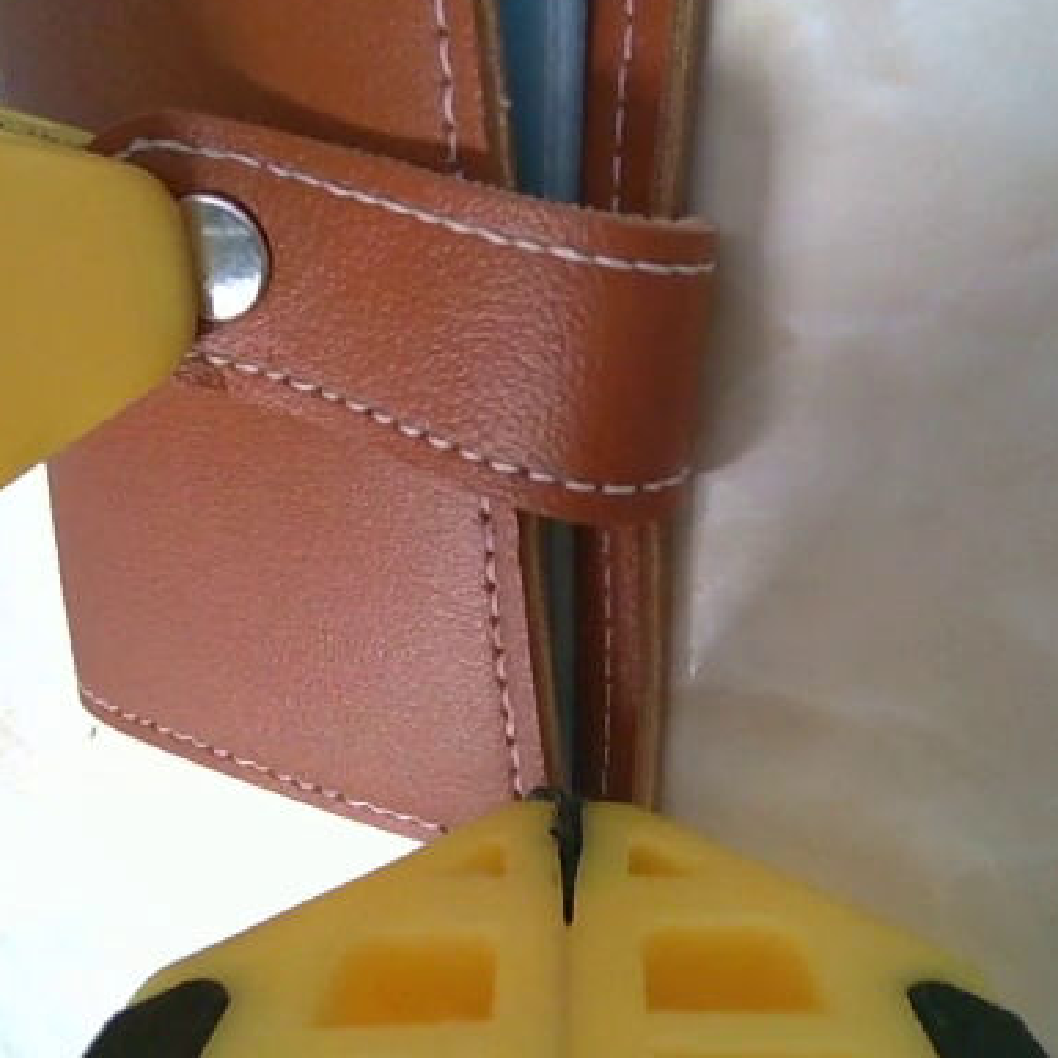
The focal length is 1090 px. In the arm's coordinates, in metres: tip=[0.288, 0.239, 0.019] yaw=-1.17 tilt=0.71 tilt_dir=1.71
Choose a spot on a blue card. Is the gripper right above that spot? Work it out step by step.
Blue card: pixel (542, 31)
Where the gripper would land: (639, 811)
Offset right in the image ≈ -0.003 m
Offset up in the image ≈ 0.067 m
Image right, in the arm's axes = (cos(yaw), sin(yaw)) = (cos(-1.17), sin(-1.17)) = (0.390, -0.921)
Image up, in the arm's axes = (-sin(yaw), cos(yaw)) = (0.921, 0.390)
Move = offset right × image right + offset up × image up = -0.003 × (0.390, -0.921) + 0.067 × (0.921, 0.390) = (0.061, 0.029) m
Target = tip + move = (0.288, 0.239) + (0.061, 0.029) = (0.349, 0.268) m
Length of the move = √(0.061² + 0.029²) = 0.068 m
Lined up (within 0.02 m)? 0.068 ≥ 0.02, so no
